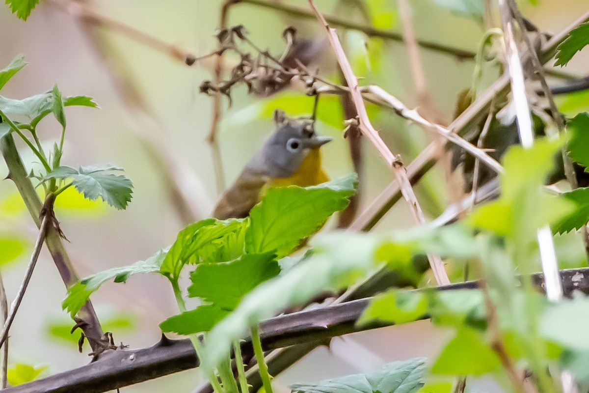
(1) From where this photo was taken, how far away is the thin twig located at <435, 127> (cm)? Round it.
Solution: 38cm
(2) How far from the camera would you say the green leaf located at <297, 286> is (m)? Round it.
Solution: 0.28m
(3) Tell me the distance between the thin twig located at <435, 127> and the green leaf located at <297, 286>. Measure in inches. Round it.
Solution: 5in
